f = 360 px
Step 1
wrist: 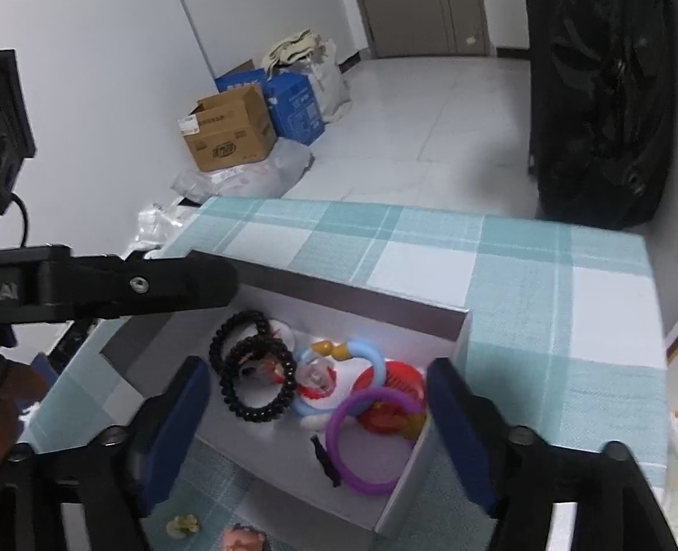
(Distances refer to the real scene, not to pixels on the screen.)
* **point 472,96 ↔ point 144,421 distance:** 173.9 cm.
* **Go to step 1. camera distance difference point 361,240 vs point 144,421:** 21.5 cm.
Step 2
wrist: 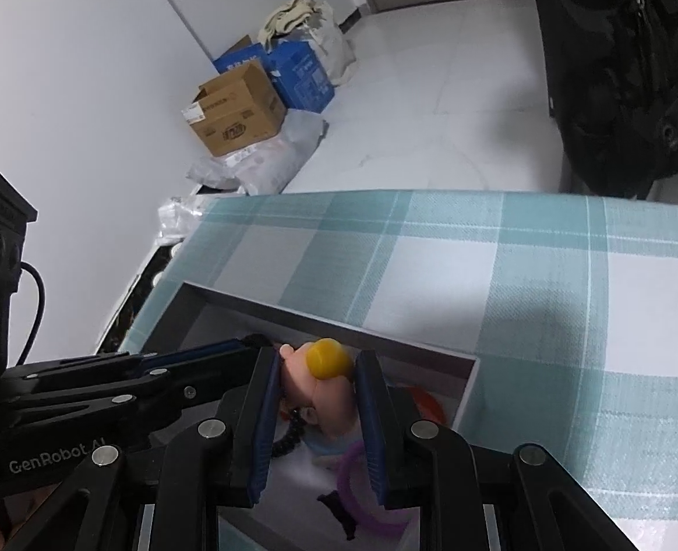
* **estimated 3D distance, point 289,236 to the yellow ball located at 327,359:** 19.7 cm.
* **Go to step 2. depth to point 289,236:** 29.1 cm.
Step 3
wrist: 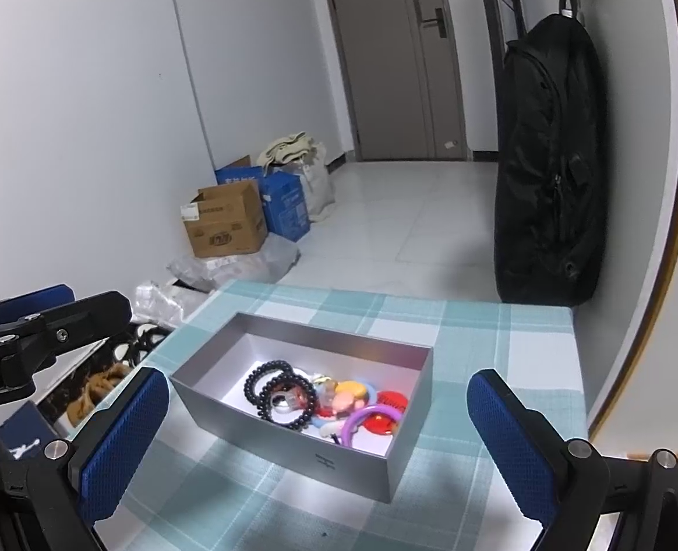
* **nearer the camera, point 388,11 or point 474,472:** Point 474,472.
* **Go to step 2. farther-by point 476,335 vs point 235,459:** 11.5 cm.
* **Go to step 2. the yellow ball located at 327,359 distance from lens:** 10.7 cm.
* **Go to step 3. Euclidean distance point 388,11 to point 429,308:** 236.9 cm.
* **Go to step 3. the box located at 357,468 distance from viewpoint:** 18.9 cm.
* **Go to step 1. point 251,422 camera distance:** 19.3 cm.
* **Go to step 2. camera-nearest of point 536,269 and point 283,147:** Point 536,269.
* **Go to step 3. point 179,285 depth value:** 125.0 cm.
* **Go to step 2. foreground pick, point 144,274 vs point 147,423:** Point 147,423.
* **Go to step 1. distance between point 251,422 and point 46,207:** 97.8 cm.
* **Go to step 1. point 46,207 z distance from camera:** 74.4 cm.
